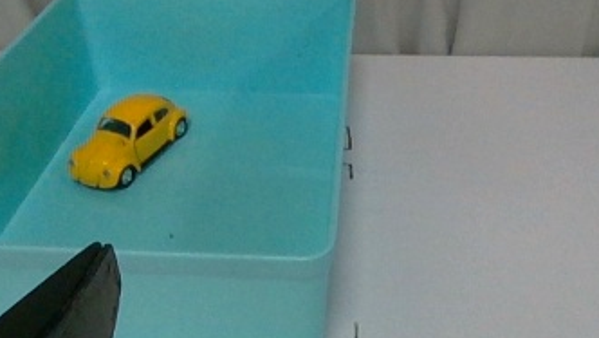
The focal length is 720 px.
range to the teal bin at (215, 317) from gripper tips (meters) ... 0.26
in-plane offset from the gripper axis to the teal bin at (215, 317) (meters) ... left by 0.06 / down by 0.19
